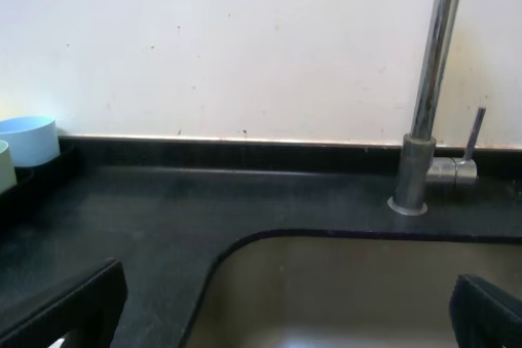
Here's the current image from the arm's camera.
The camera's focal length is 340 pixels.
### Suppose a toy car drives from the faucet straight to the photo's left side. Does it have to cross the middle of the photo?
yes

### If the robot kept only the left half of the image, would the faucet still be visible?
no

